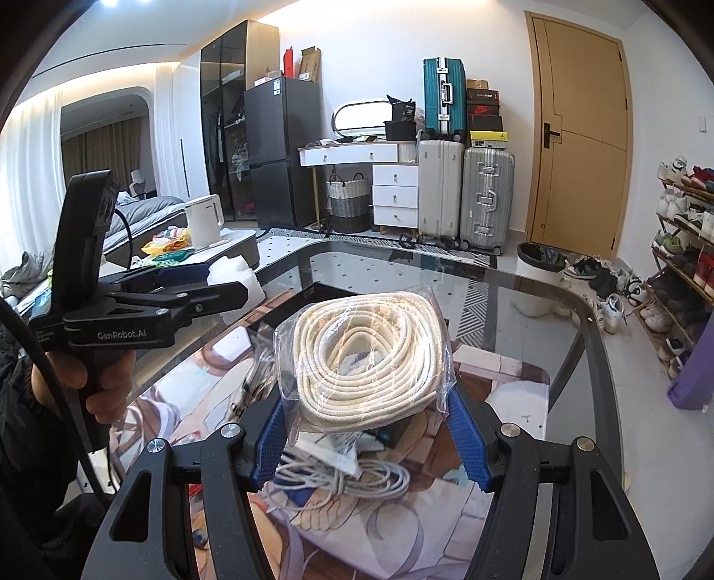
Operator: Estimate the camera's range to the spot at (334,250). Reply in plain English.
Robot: 0.672 metres, roughly.
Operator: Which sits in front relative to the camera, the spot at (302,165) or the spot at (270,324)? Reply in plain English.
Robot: The spot at (270,324) is nearer.
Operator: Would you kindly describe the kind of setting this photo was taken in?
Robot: It was taken inside a home, in a room with a glass-topped table, furniture and a bed off to the left.
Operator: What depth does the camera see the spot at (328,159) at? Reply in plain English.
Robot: That's 1.891 metres.
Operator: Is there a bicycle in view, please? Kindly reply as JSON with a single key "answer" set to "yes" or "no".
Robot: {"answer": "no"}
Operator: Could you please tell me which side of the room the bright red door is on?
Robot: The door is light brown wood, on the right.
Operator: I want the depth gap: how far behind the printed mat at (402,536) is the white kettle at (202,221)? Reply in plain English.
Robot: That's about 0.831 metres.
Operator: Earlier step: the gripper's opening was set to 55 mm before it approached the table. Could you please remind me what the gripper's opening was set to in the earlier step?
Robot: It was set to 55 mm.
